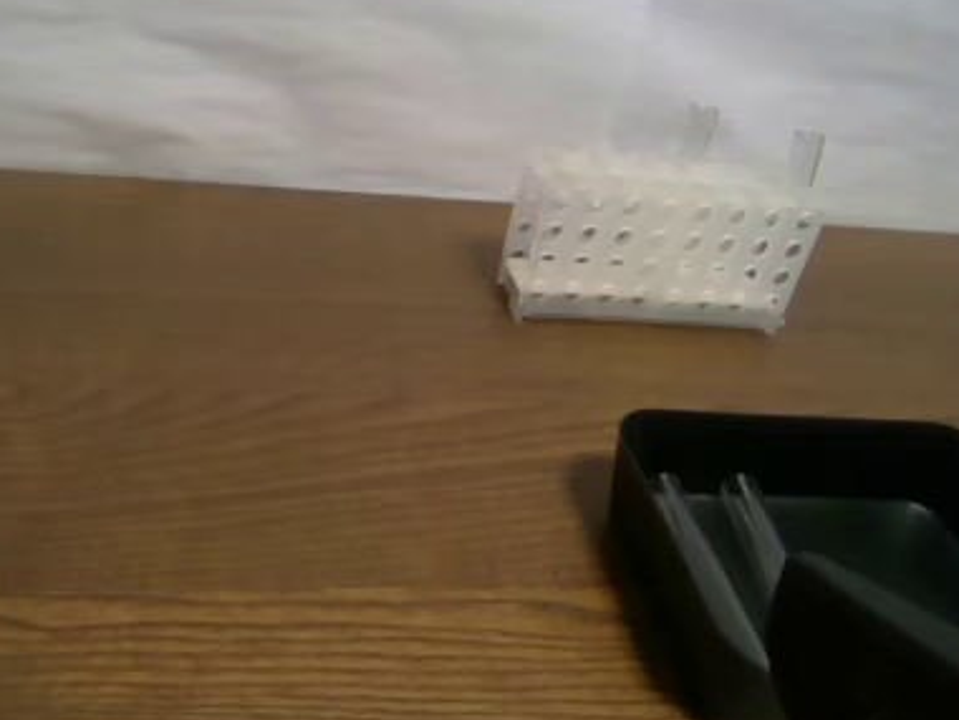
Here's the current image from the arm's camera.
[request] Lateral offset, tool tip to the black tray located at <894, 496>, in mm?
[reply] 245 mm right to line up with the black tray located at <894, 496>.
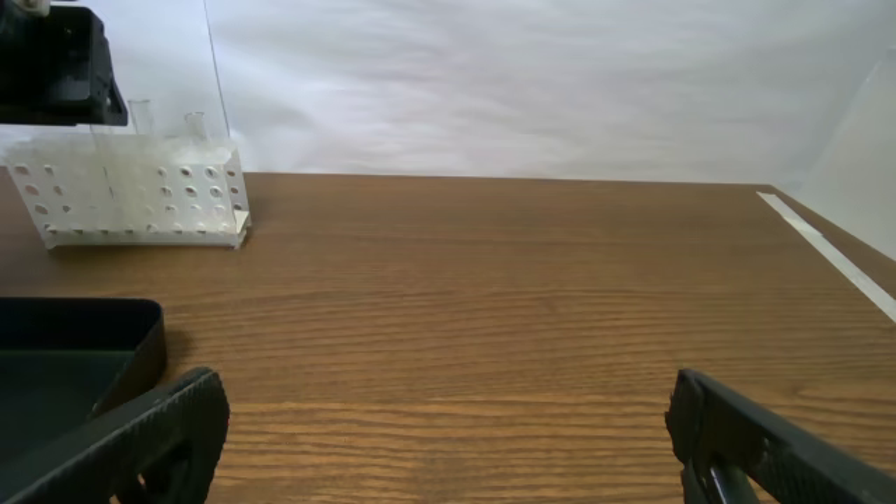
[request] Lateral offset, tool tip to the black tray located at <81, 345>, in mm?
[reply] 267 mm left to line up with the black tray located at <81, 345>.
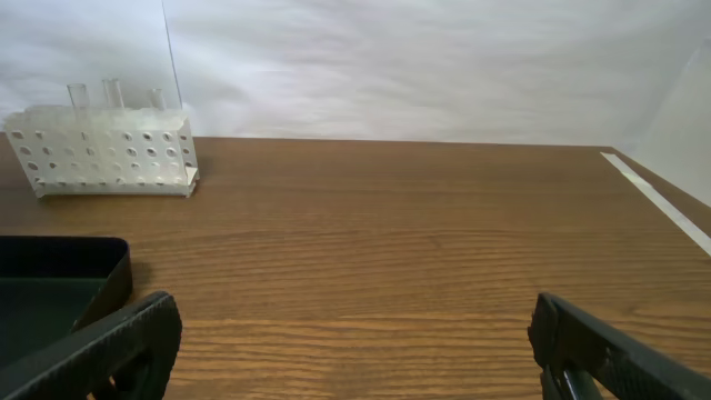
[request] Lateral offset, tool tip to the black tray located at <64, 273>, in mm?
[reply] 267 mm left to line up with the black tray located at <64, 273>.
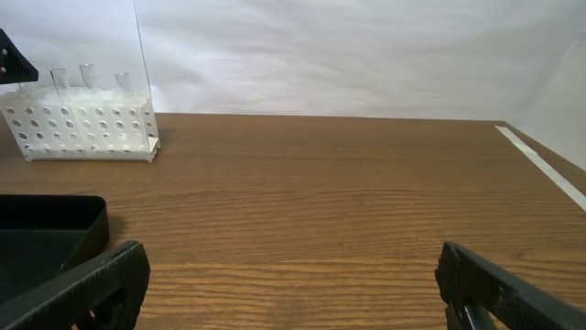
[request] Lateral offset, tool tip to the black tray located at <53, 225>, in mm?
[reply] 267 mm left to line up with the black tray located at <53, 225>.
